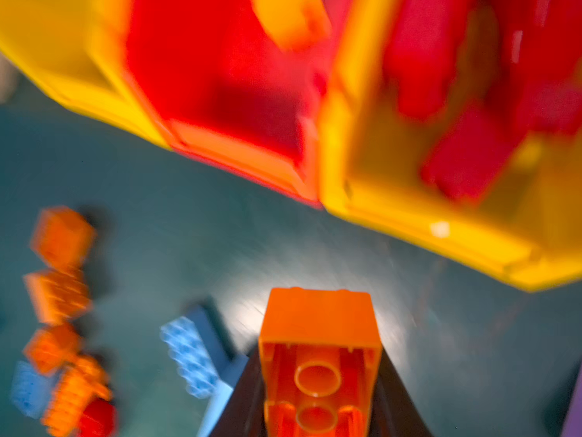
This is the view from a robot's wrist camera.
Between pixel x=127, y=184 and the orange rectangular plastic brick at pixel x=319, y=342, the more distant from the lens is pixel x=127, y=184.
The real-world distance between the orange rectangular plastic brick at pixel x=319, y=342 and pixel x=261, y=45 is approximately 7.3in.
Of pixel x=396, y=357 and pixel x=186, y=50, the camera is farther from pixel x=396, y=357.
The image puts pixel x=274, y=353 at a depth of 2.7in.
